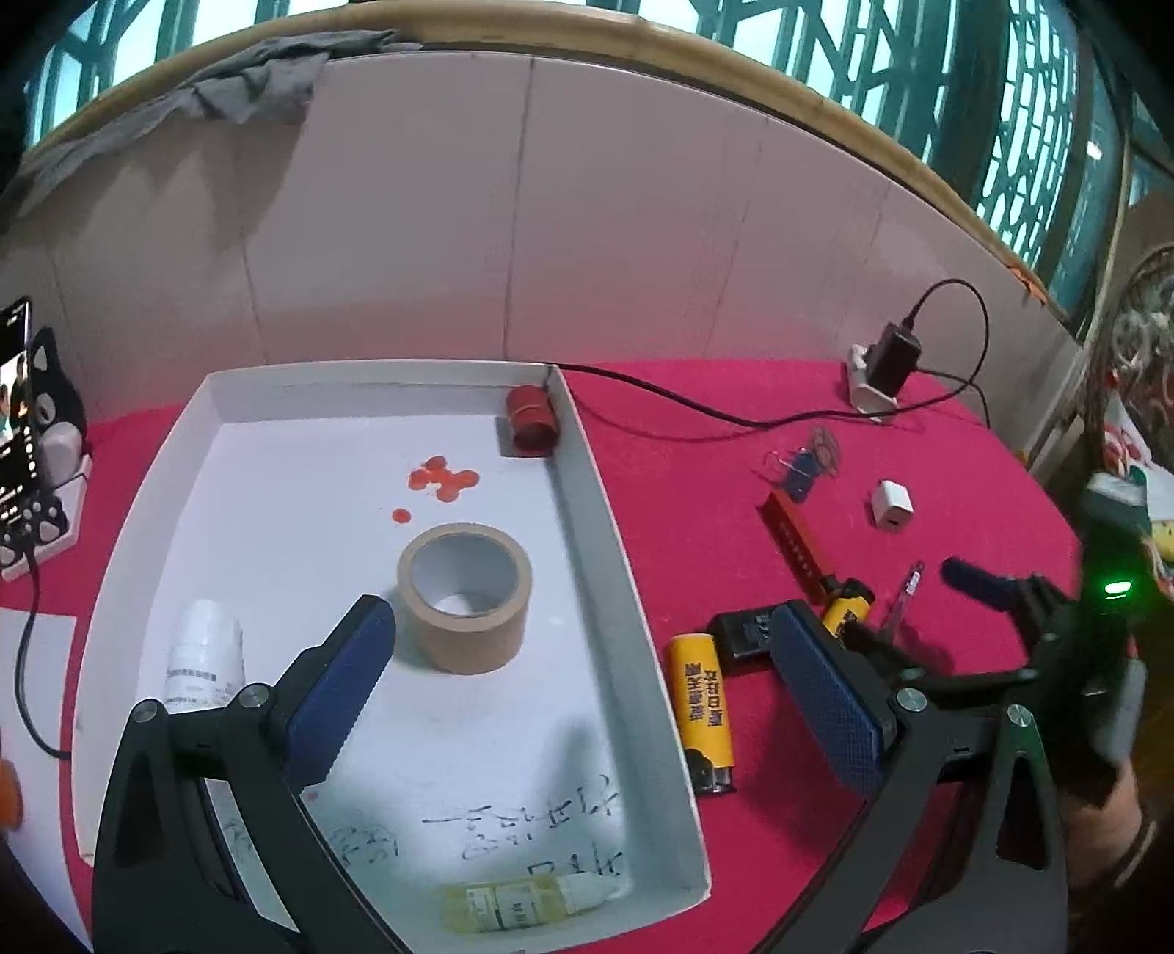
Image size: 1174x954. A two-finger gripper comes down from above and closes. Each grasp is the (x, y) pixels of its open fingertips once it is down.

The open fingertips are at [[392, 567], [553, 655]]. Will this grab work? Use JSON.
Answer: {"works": true}

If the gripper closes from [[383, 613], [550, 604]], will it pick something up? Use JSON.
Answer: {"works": true}

